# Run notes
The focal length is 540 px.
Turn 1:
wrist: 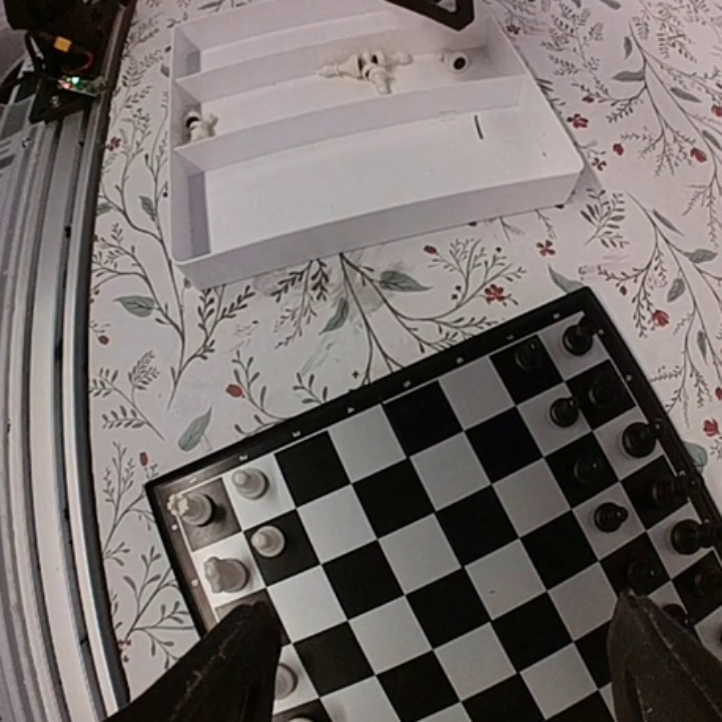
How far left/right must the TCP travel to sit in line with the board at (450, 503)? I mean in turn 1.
right 0.3 inches

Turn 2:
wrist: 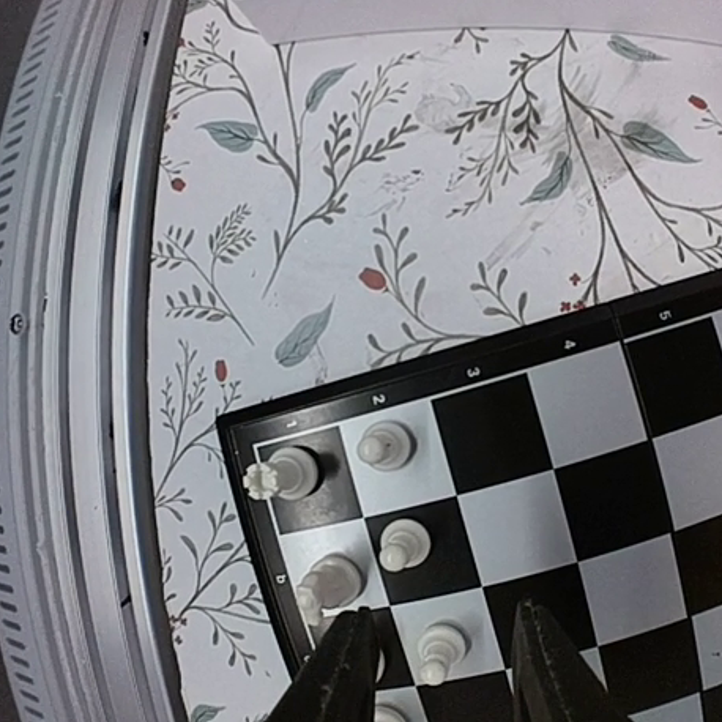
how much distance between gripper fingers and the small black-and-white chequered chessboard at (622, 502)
about 3.4 inches

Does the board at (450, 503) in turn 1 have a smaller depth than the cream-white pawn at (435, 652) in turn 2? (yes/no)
no

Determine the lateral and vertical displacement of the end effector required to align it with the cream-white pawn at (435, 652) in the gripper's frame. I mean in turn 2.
left 0.0 inches, down 2.5 inches

